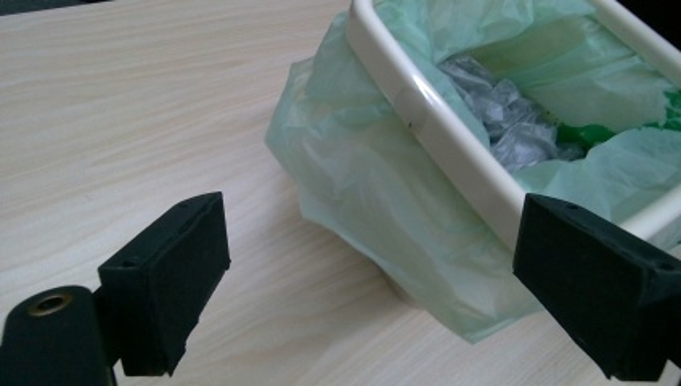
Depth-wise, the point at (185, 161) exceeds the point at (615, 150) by 9.3 centimeters.
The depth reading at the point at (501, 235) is 12.2 centimeters.
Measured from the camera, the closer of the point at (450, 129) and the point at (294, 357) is the point at (450, 129).
